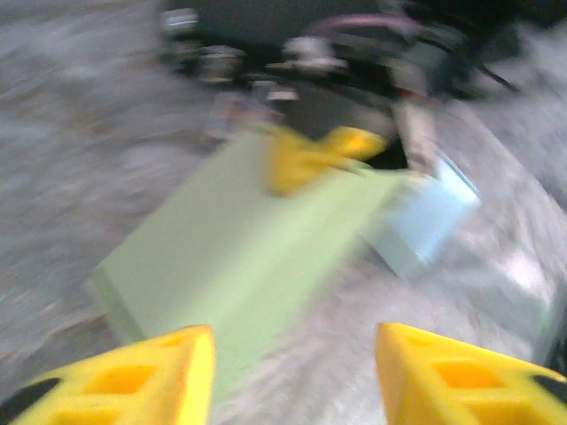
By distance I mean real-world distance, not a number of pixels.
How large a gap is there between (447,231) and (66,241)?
0.342 m

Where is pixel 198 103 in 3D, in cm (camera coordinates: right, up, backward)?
(-9.1, 11.3, -35.6)

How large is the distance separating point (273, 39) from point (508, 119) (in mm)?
511

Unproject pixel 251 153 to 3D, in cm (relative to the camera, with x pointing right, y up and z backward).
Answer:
(-2.4, 3.8, -22.3)

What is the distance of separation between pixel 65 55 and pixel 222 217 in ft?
0.832

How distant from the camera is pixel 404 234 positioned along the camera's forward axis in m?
0.330

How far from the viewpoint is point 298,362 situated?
27.5 cm

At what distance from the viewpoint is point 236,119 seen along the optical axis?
13.42 inches

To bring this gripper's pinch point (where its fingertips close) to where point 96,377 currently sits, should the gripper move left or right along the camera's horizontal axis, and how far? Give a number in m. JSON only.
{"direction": "left", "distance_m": 0.038}

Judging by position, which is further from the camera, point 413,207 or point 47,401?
point 413,207

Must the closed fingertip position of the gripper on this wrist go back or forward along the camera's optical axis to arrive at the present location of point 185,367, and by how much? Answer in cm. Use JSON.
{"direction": "back", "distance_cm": 2.0}

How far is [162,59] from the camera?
36.2 cm

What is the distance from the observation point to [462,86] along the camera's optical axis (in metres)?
0.222

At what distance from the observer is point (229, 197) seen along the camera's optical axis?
20.6 cm

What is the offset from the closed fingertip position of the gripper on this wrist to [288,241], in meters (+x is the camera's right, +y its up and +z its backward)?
(-0.001, 0.020, -0.094)

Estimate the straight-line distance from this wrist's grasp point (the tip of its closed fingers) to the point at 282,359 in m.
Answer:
0.195

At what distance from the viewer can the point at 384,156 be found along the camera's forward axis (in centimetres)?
22.7

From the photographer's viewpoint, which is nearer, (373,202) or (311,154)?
(311,154)

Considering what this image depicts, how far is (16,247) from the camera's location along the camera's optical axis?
23.2 centimetres

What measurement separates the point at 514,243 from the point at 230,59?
431mm

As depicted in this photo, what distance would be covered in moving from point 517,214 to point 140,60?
535 mm

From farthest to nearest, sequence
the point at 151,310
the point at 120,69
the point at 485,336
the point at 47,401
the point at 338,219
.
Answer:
the point at 485,336 > the point at 120,69 > the point at 338,219 > the point at 151,310 > the point at 47,401

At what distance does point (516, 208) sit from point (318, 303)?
0.385 metres

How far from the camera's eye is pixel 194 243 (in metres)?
0.191

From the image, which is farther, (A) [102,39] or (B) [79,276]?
(A) [102,39]

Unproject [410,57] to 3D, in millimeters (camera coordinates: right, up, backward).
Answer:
(74, 93, -208)

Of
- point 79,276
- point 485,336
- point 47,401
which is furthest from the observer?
point 485,336
